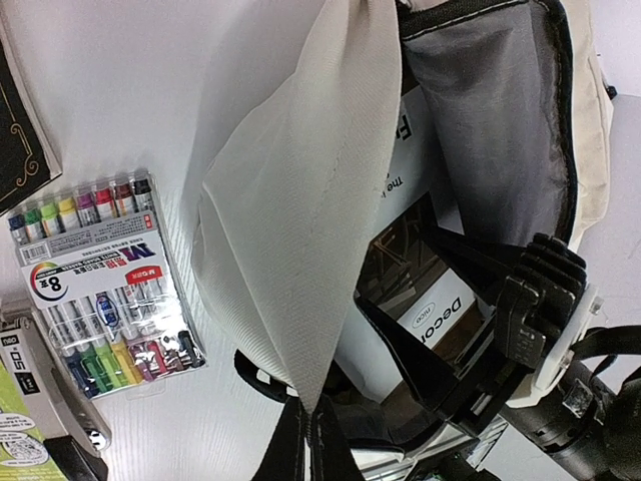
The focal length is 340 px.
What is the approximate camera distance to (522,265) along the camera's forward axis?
0.150 m

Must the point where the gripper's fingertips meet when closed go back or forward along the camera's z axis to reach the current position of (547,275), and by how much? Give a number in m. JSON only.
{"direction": "forward", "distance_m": 0.048}

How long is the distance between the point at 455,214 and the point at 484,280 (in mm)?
51

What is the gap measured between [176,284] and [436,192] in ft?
0.589

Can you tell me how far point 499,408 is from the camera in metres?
0.145

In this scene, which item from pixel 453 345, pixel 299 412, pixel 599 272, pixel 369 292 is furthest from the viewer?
pixel 599 272

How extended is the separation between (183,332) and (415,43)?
8.74 inches

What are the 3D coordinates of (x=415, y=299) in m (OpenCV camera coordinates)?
(0.075, 0.047, 0.236)

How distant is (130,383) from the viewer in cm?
20.7

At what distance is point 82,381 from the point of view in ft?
0.618

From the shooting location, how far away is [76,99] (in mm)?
152

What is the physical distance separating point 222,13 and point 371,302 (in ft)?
0.646

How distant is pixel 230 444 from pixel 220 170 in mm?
261

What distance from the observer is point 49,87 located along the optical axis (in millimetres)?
141

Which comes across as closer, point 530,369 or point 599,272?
point 530,369

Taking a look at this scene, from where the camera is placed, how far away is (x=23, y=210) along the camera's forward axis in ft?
0.488

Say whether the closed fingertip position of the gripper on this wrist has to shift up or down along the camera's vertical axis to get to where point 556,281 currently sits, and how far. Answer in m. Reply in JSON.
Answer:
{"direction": "up", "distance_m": 0.029}

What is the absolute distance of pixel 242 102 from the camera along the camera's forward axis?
197 mm

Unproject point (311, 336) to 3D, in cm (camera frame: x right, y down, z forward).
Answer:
(0.0, 2.8, 8.9)

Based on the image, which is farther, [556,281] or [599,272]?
[599,272]

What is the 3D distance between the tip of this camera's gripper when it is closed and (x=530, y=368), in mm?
129

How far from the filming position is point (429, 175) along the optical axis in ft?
0.672

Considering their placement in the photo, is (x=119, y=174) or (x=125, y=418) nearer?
(x=119, y=174)

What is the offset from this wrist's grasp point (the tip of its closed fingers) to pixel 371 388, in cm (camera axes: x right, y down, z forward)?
(4.3, 6.1, 13.7)

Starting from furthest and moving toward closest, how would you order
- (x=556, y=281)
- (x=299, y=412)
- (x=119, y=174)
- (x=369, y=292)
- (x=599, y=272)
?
(x=599, y=272) → (x=369, y=292) → (x=119, y=174) → (x=556, y=281) → (x=299, y=412)

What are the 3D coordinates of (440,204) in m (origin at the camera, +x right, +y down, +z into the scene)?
(0.086, -0.020, 0.217)

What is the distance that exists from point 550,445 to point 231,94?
0.291m
